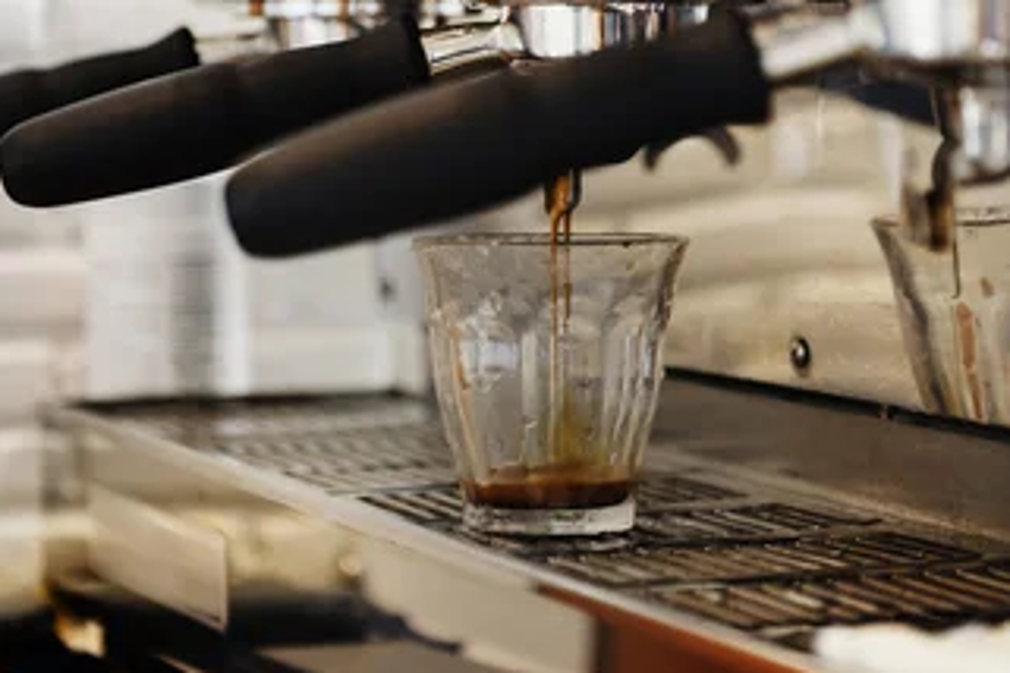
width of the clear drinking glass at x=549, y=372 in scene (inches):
2.9
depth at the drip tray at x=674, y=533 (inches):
43.3
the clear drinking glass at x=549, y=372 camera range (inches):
44.1
